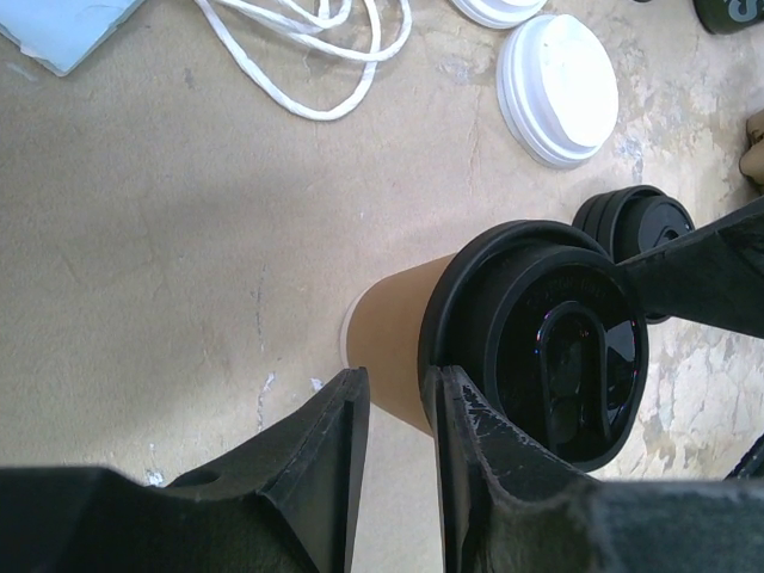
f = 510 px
Do I correct left or right to get aligned with the black lid near (535, 321)?
Answer:
right
Along the approach direction, how far must the gripper still advance to reach the black lid near (535, 321)?
Answer:
roughly 0.6 in
